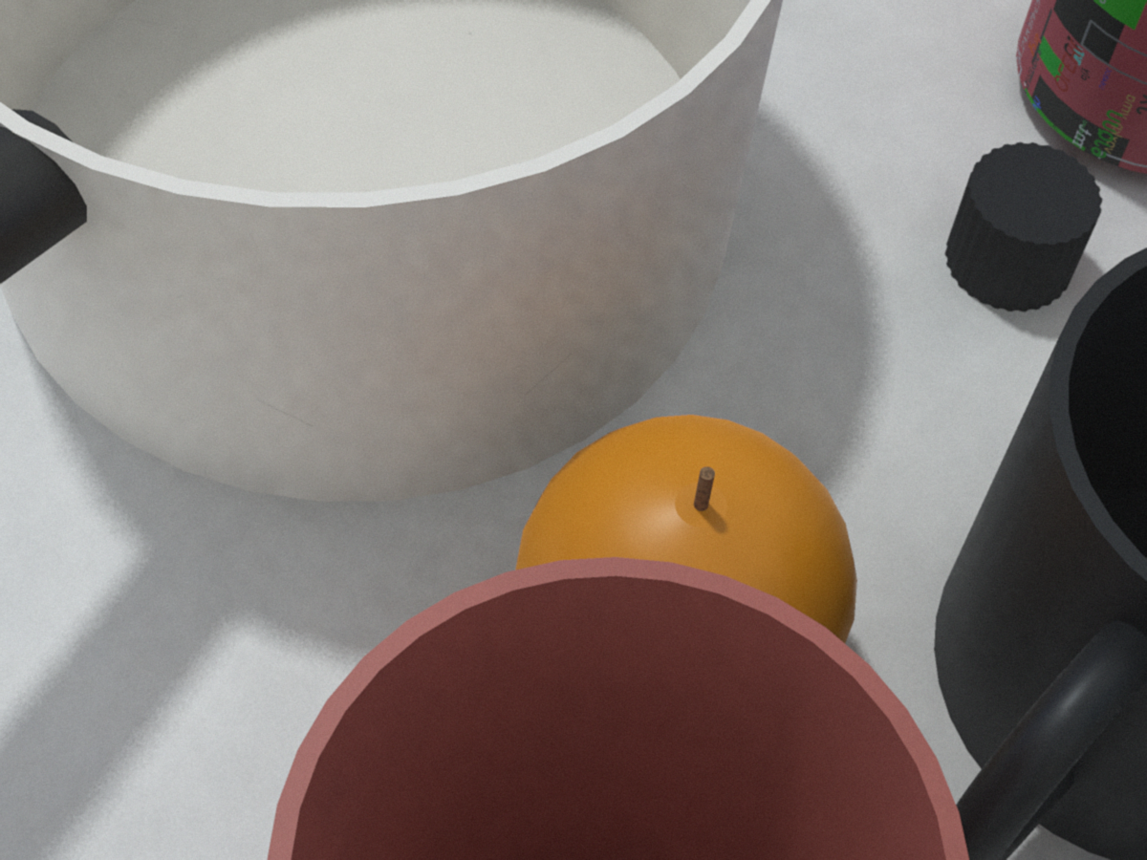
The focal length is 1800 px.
Give me the depth of point (1057,383). around 282 millimeters
Between point (917,835) and point (996,572), which is at greater depth? point (996,572)
Give the depth of the cap at (1022,225) relative to the camera. around 379 millimeters
What distance is there between the cap at (1022,225) and point (1008,424)? around 42 millimeters
